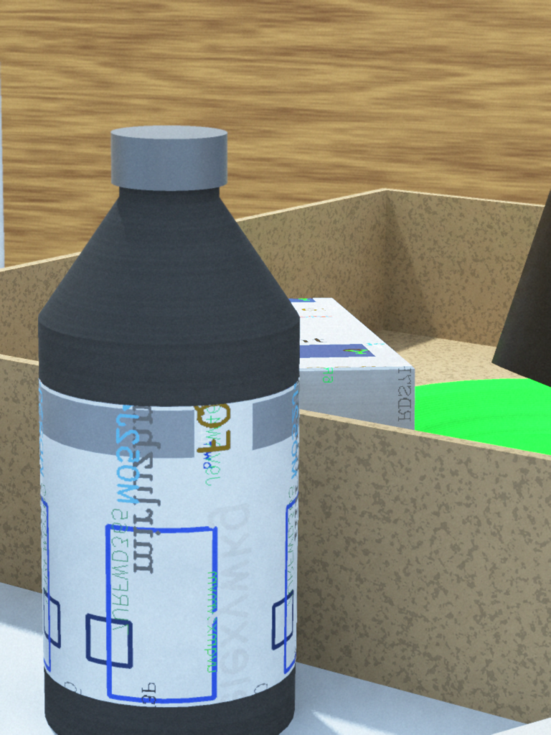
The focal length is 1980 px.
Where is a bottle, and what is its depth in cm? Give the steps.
Pixel: (169, 461)
Edge pixels: (39, 430), (298, 430)
Size in pixels = 298 - 39 = 259 px
True size ≈ 6.7 cm
Distance from the camera = focal length * true size / size in pixels = 1980 * 6.7 / 259 = 51.2 cm
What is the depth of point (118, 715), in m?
0.51
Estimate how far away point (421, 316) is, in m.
1.00
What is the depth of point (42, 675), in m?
0.57
